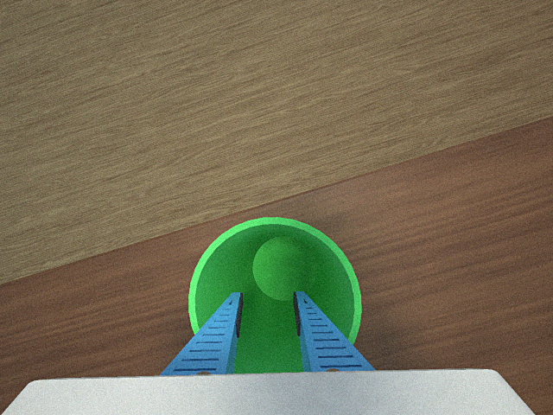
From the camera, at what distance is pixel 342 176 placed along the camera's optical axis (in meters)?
1.086

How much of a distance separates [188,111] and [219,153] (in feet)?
0.666

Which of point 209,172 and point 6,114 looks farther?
point 6,114

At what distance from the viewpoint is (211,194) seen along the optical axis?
1127 mm

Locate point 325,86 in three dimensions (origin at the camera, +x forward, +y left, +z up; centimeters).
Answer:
(110.0, -18.2, 44.9)

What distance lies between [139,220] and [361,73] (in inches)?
39.76

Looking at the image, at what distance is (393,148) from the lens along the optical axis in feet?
3.520

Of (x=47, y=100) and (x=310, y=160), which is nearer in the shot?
(x=310, y=160)

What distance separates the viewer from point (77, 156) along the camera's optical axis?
1178mm

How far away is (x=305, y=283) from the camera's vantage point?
219mm

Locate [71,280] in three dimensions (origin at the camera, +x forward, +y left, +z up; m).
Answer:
(0.239, 0.166, -0.059)

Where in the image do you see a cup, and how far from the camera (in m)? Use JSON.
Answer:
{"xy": [274, 289], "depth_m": 0.221}

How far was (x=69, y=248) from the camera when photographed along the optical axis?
3.840ft

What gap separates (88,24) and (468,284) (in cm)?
154.4

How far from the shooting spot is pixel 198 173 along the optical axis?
113.3 centimetres

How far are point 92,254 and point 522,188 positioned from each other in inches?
52.15

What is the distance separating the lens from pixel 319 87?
1.102 m

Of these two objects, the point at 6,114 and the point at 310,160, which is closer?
the point at 310,160
